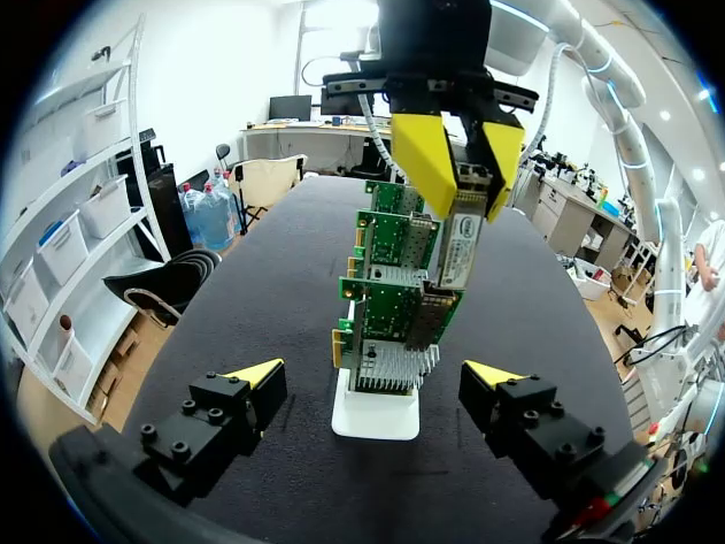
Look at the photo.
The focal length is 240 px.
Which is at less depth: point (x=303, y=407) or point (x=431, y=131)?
Point (x=431, y=131)
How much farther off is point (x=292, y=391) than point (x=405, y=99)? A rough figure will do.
0.10 m
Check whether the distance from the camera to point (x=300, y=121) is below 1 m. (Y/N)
N
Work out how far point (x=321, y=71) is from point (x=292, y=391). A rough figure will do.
3.45 m
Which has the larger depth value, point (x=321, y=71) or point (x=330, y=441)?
Point (x=321, y=71)
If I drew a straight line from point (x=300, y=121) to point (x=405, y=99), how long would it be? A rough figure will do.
3.14 m
